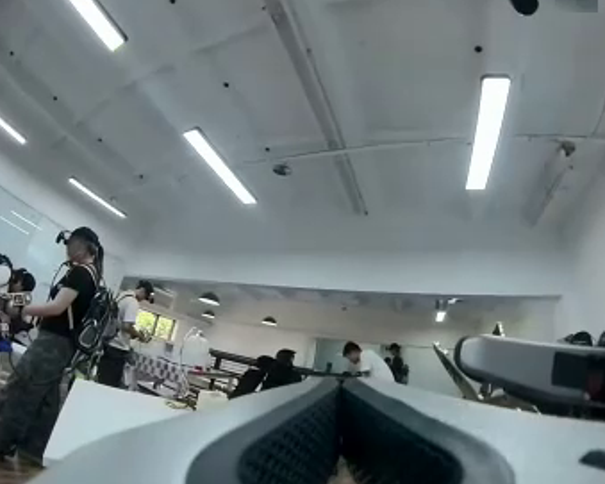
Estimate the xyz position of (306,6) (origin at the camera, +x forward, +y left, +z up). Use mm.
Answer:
(1748, 25, 1880)

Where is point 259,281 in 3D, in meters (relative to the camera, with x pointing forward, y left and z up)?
(4.226, 0.685, -0.620)

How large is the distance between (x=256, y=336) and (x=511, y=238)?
5554 mm

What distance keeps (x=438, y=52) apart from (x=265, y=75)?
5.625ft

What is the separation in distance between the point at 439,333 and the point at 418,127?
415.1cm

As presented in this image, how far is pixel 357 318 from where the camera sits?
18.106ft

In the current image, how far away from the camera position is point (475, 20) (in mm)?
1468

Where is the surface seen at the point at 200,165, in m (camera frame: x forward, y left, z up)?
(4.214, 1.663, 1.241)

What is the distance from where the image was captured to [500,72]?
1.744 metres

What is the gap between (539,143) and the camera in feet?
6.885

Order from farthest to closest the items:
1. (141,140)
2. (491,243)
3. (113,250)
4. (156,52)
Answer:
(113,250) → (141,140) → (491,243) → (156,52)

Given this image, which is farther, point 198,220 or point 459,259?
point 198,220

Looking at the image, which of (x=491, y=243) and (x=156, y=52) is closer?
(x=156, y=52)

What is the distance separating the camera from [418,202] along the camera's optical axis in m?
3.628

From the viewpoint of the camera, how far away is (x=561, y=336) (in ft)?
7.609

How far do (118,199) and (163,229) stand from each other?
1.206 meters

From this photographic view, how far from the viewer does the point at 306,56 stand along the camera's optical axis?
203.2cm

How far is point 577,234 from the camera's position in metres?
2.325

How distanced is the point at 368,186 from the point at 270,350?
4.335 m

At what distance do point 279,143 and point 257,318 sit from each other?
14.130ft

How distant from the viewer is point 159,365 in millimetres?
2899

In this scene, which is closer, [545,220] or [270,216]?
[545,220]

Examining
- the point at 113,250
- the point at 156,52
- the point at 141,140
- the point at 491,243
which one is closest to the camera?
the point at 156,52
